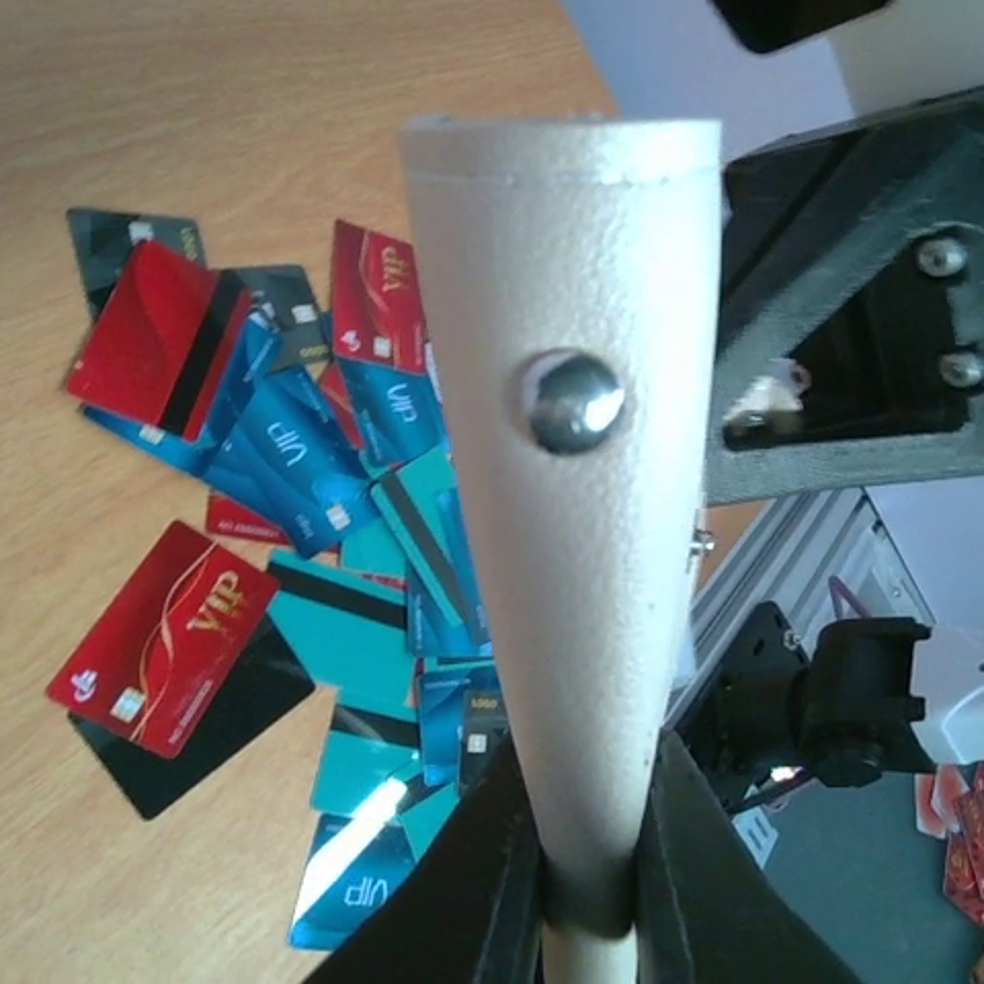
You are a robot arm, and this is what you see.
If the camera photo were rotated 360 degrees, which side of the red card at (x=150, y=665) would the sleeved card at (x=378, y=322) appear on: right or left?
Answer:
Right
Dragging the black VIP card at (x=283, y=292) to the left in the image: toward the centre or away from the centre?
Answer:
Away from the centre
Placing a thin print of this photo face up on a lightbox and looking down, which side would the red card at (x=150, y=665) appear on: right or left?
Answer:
Left
